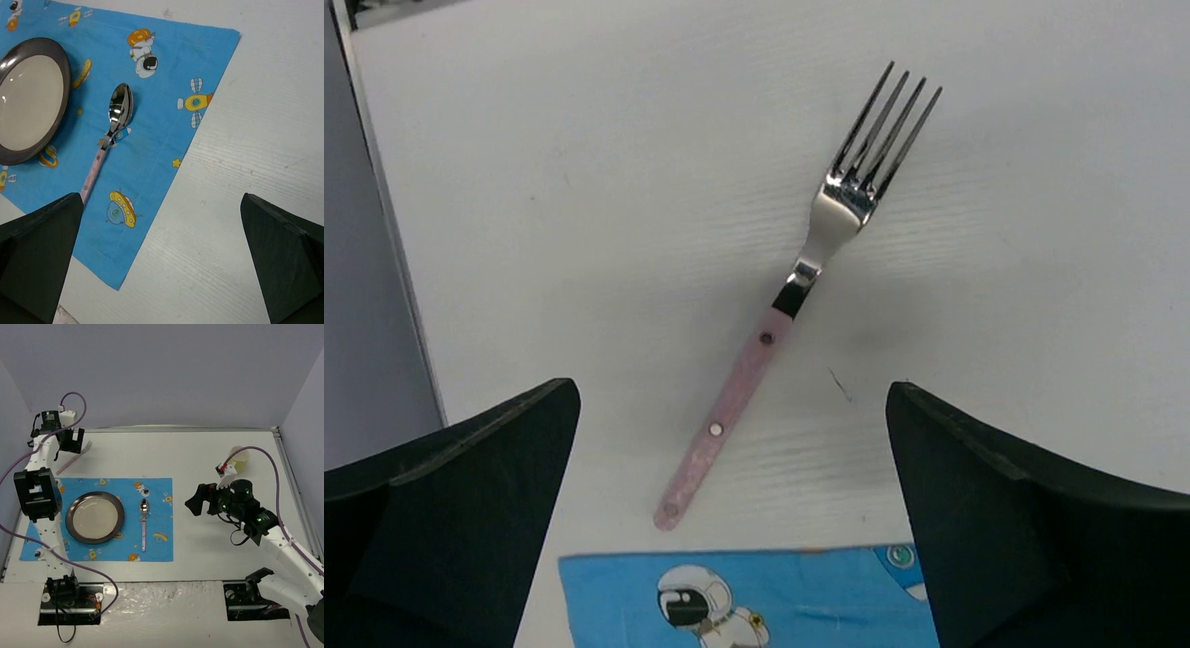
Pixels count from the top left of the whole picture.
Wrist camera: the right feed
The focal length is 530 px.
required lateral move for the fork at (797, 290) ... Right
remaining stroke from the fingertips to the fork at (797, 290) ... 3 inches
